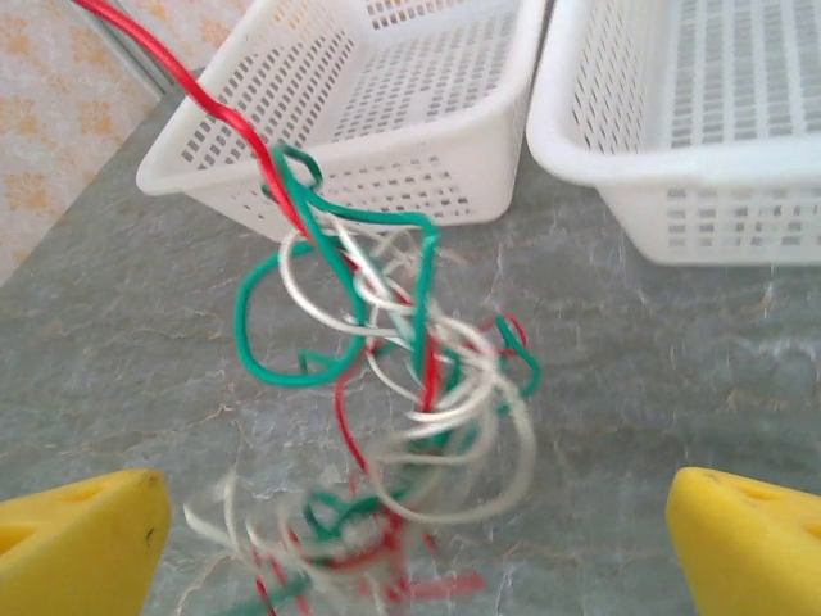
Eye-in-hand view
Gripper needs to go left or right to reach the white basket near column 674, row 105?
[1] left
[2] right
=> [2]
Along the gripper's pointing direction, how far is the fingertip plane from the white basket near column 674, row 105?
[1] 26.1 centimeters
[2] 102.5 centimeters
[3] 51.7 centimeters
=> [1]
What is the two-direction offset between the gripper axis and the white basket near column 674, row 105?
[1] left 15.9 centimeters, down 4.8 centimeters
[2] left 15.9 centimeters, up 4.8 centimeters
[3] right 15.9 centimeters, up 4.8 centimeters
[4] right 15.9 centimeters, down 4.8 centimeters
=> [3]
